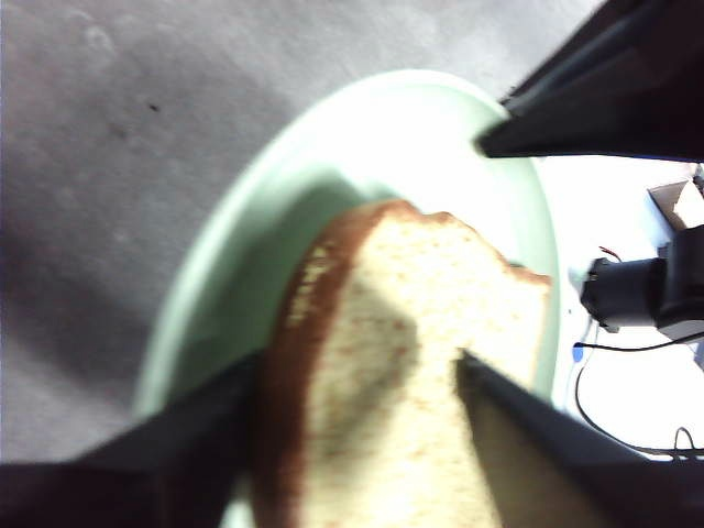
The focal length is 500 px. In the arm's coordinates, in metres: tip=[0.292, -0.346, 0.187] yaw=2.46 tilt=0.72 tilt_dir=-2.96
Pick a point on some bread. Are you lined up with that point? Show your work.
Bread: at (363, 439)
Where the gripper would land, going straight down: (359, 365)
Offset right in the image ≈ -0.006 m
Offset up in the image ≈ -0.016 m
Image right, in the arm's axes = (cos(yaw), sin(yaw)) = (cos(2.46), sin(2.46)) = (-0.777, 0.630)
Image up, in the arm's axes = (-sin(yaw), cos(yaw)) = (-0.630, -0.777)
Move = offset right × image right + offset up × image up = -0.006 × (-0.777, 0.630) + (-0.016) × (-0.630, -0.777) = (0.015, 0.009) m
Target = tip + move = (0.292, -0.346) + (0.015, 0.009) = (0.307, -0.337) m
Distance to move = √(0.015² + 0.009²) = 0.017 m
Lined up (within 0.02 m)? 0.017 < 0.02, so yes
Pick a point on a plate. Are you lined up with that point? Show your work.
Plate: at (394, 134)
Where the gripper would land, going straight down: (359, 365)
Offset right in the image ≈ 0.019 m
Offset up in the image ≈ 0.073 m
Image right, in the arm's axes = (cos(yaw), sin(yaw)) = (cos(2.46), sin(2.46)) = (-0.777, 0.630)
Image up, in the arm's axes = (-sin(yaw), cos(yaw)) = (-0.630, -0.777)
Move = offset right × image right + offset up × image up = 0.019 × (-0.777, 0.630) + 0.073 × (-0.630, -0.777) = (-0.061, -0.045) m
Target = tip + move = (0.292, -0.346) + (-0.061, -0.045) = (0.231, -0.391) m
Distance to move = √((-0.061)² + (-0.045)²) = 0.076 m
Lined up (within 0.02 m)? 0.076 ≥ 0.02, so no
